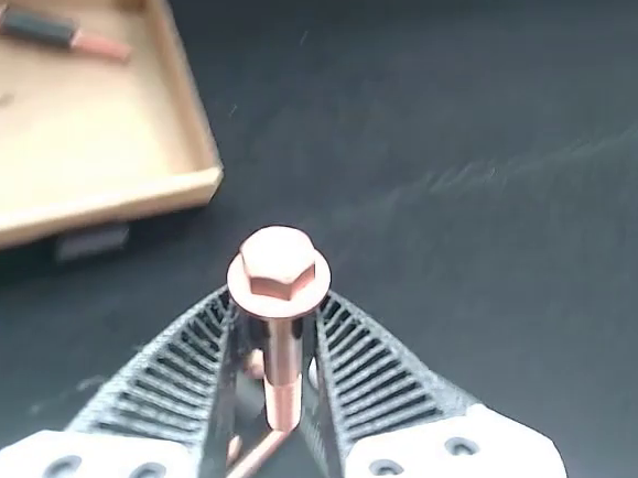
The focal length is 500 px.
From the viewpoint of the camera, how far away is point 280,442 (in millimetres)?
291

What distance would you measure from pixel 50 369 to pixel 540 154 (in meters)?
0.396

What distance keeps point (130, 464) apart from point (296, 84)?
1.034ft

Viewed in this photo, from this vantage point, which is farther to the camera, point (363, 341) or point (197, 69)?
point (197, 69)

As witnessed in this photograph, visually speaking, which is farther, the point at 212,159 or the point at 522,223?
the point at 522,223

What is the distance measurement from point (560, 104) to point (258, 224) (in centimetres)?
31.8

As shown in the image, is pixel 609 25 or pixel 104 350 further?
pixel 609 25

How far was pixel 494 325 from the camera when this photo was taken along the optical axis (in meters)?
0.370

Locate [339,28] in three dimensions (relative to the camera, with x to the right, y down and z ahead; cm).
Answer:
(1.6, -16.3, 38.2)

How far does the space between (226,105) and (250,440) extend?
0.674ft

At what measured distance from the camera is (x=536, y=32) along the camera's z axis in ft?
1.550

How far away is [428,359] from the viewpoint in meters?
0.343

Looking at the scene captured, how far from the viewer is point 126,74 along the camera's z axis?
0.985ft

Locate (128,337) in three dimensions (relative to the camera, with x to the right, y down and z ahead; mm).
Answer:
(-102, 53, 272)

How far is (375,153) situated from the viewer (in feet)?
1.206

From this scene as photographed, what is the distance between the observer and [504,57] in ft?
1.464

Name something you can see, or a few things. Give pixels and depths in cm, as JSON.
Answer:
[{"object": "cardboard box", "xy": [194, 163], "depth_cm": 29.8}, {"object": "copper bolt", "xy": [279, 276], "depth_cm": 10.6}]

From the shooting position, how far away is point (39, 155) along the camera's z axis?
0.272 meters
